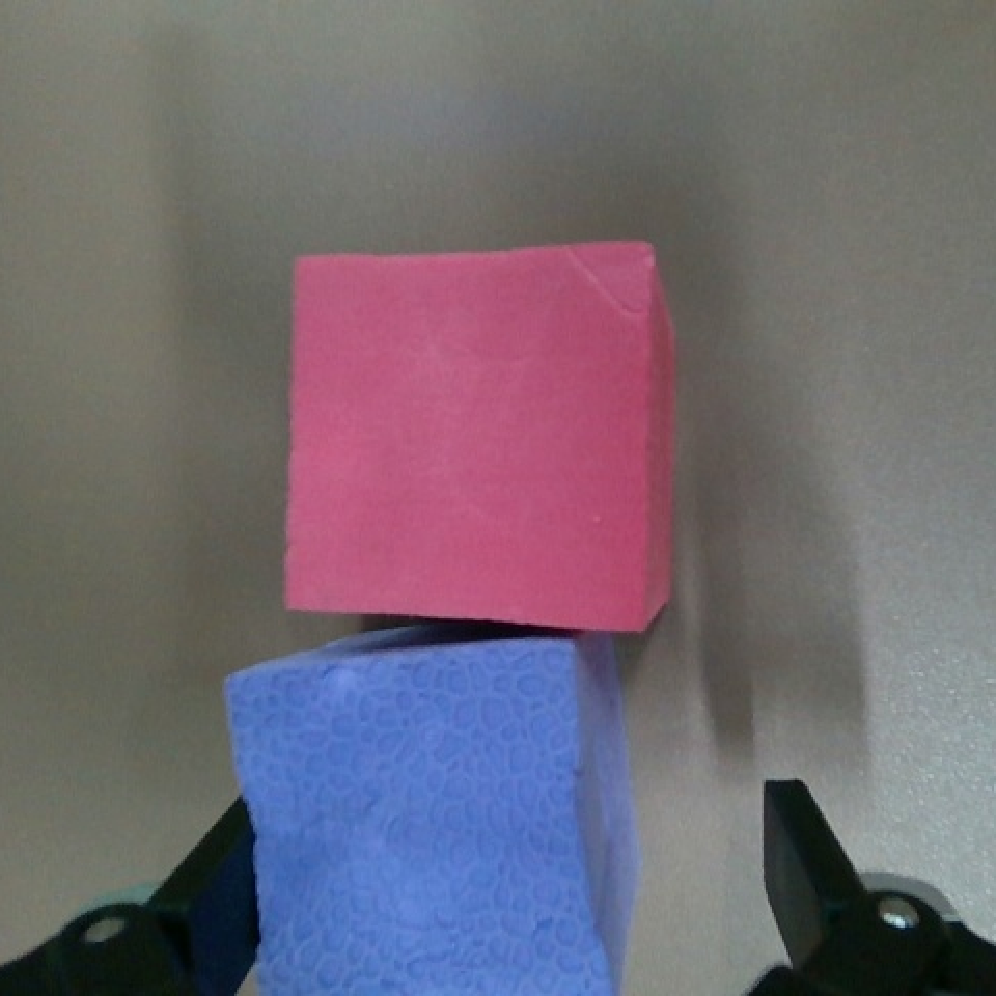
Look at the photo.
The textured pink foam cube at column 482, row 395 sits 86mm from the gripper's fingertips.
